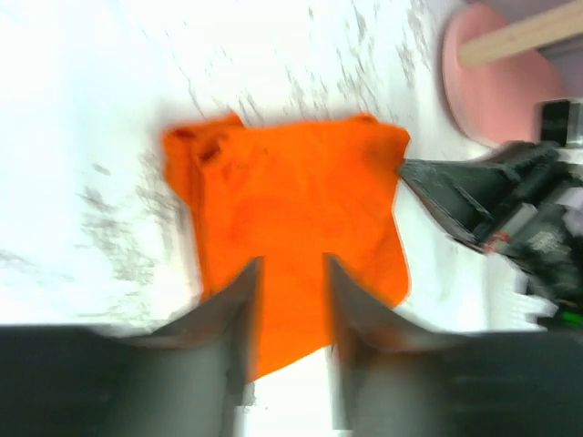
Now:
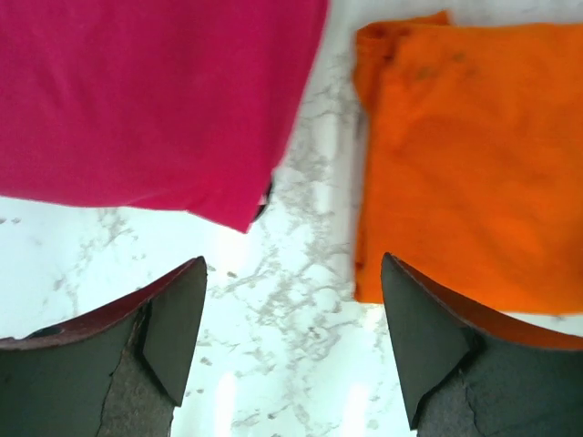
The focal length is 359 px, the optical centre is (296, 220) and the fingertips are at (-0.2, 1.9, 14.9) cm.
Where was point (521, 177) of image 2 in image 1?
[321, 231]
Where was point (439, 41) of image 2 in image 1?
[248, 141]
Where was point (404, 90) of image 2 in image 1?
[224, 182]
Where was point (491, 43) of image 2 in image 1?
[284, 138]
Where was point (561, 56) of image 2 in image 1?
[323, 142]
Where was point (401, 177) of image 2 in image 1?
[237, 257]
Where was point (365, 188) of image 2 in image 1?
[204, 276]
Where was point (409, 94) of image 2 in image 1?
[229, 184]
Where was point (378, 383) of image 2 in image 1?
out of view
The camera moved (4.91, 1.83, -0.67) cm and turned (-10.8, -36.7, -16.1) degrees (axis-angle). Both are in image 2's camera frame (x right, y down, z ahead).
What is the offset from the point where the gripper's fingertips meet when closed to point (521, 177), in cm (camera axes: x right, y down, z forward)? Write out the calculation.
Match in image 1: (321, 231)
Lens distortion: small
Corrected for the turn = (321, 231) rotated by (10.8, 36.7, 16.1) degrees = (609, 203)
Shift in x = 609 - 521 = 88 px
Pixels from centre = 609 - 296 = 313 px
Depth = (focal length * move right - pixels from centre * move ahead) / shift = (359 * 4.91 - 313 * (-0.67)) / 88 = (1762.69 - (-209.71)) / 88 = 1972.4 / 88 = 22.4 cm
Right of the camera ~ 14.2 cm
Down from the camera ~ -2.7 cm
Offset = (right, down, depth) - fingertips = (14.2, -2.7, 22.4) - (-0.2, 1.9, 14.9) = (14.4, -4.6, 7.5) cm
Between the fingers? no
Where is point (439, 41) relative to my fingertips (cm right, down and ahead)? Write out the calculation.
Match in image 1: (248, 141)
Lens distortion: small
Corrected for the turn = (248, 141) rotated by (10.8, 36.7, 16.1) degrees = (543, 70)
Shift in x = 543 - 439 = 104 px
Pixels from centre = 543 - 296 = 247 px
Depth = (focal length * move right - pixels from centre * move ahead) / shift = (359 * 4.91 - 247 * (-0.67)) / 104 = (1762.69 - (-165.49)) / 104 = 1928.18 / 104 = 18.5 cm
Right of the camera ~ 7.5 cm
Down from the camera ~ -9.4 cm
Offset = (right, down, depth) - fingertips = (7.5, -9.4, 18.5) - (-0.2, 1.9, 14.9) = (7.7, -11.3, 3.6) cm
Between the fingers? no
